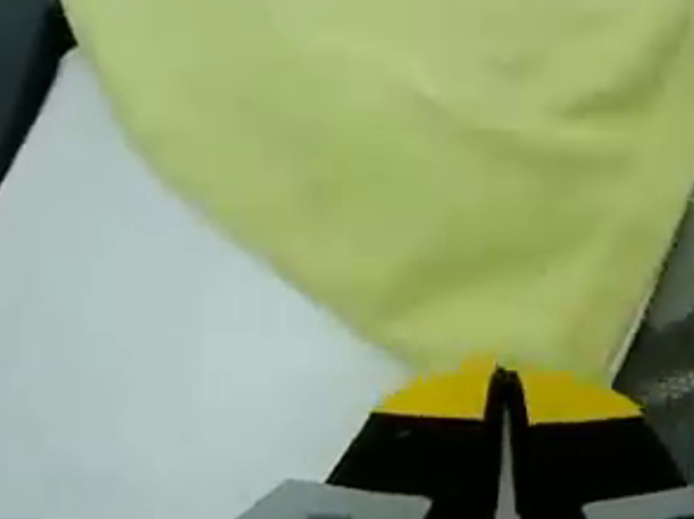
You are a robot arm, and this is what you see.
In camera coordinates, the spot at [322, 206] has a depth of 6.3 inches.
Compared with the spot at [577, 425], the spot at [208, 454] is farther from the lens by 2.5 inches.
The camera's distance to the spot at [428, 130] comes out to 6.4 inches.
